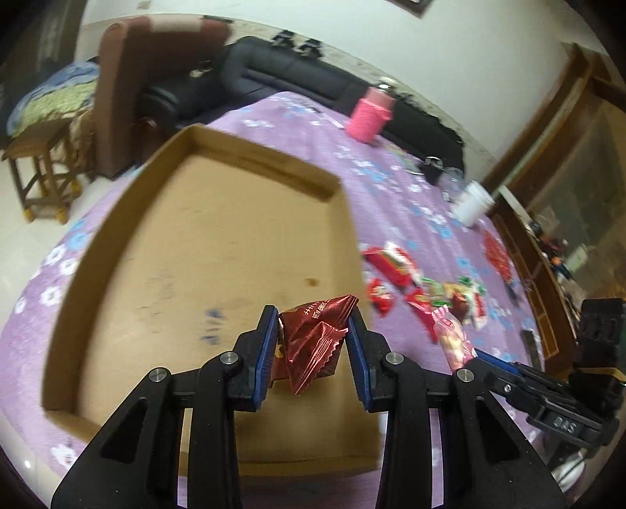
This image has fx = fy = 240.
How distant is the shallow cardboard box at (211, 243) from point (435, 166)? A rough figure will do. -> 25 inches
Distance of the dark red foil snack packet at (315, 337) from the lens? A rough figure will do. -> 4 inches
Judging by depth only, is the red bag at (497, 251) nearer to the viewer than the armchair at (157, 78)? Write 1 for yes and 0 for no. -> 1
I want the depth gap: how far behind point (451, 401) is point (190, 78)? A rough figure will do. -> 37 inches
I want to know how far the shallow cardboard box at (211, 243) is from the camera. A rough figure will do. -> 8 inches
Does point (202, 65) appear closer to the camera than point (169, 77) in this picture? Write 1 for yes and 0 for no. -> 0
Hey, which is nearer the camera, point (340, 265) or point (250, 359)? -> point (250, 359)
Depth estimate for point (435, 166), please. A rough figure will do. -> 23 inches
